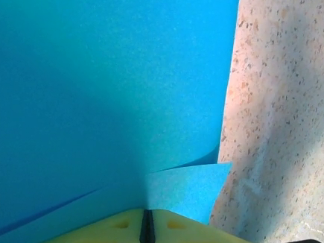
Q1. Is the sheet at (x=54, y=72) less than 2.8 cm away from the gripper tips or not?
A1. no

